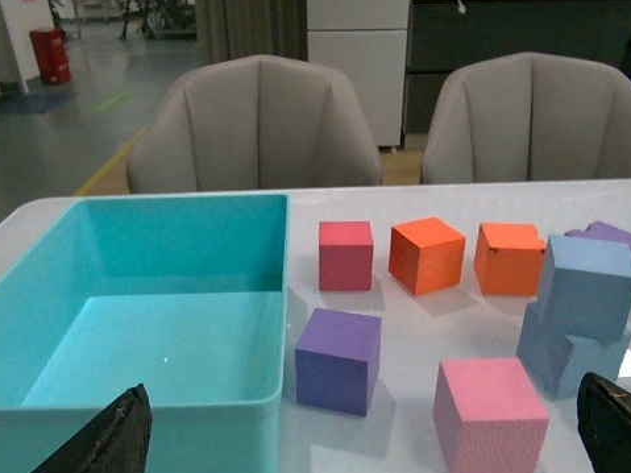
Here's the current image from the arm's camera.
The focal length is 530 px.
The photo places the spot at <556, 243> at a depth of 43 cm.
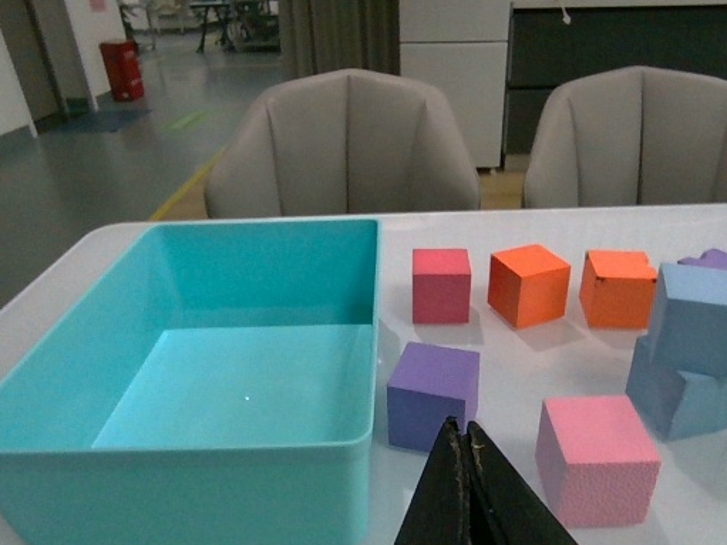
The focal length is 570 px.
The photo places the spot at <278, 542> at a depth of 35 cm.
